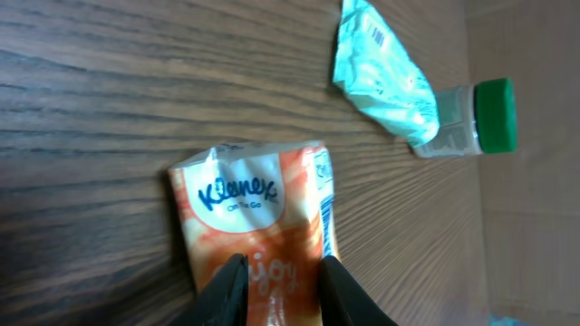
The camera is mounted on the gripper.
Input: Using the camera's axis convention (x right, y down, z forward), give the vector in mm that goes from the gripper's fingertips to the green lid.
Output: [170, -68, 143]
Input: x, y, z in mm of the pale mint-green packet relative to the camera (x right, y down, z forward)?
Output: [64, -55, 198]
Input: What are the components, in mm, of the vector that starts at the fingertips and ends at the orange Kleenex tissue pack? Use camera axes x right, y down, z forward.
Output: [-11, -27, 2]
